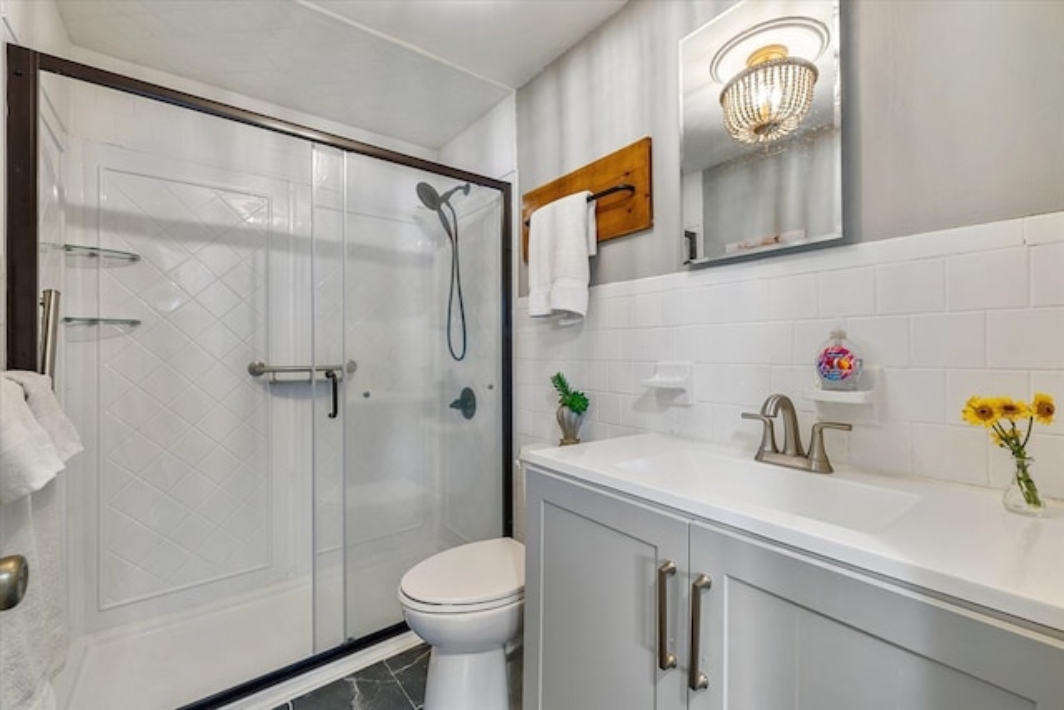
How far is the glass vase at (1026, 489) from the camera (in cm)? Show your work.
Edge pixels: (1024, 457), (1024, 515)
Actual size ≈ 9.2 cm
Apparent size = 515 − 457 = 58 px
Focal length ≈ 460 px
Depth = focal length × actual size ÷ apparent size = 460 × 9.2 ÷ 58 = 73.0 cm
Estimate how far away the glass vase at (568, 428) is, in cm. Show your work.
Edge pixels: (567, 406), (567, 445)
Actual size ≈ 14.2 cm
Apparent size = 445 − 406 = 39 px
Depth = focal length × actual size ÷ apparent size = 460 × 14.2 ÷ 39 = 167.5 cm
